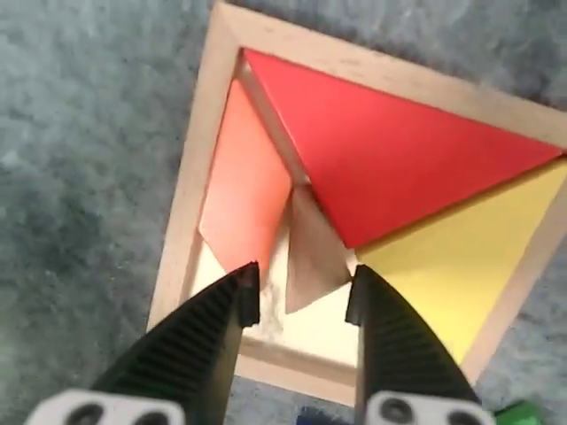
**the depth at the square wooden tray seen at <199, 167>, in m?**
0.13 m

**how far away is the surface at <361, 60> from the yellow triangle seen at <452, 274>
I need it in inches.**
3 in

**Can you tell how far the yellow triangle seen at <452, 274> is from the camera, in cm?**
13 cm

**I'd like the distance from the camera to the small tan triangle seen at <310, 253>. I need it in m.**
0.12 m

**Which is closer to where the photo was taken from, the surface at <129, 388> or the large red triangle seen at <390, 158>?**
The surface at <129, 388>

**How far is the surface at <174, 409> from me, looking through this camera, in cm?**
7 cm

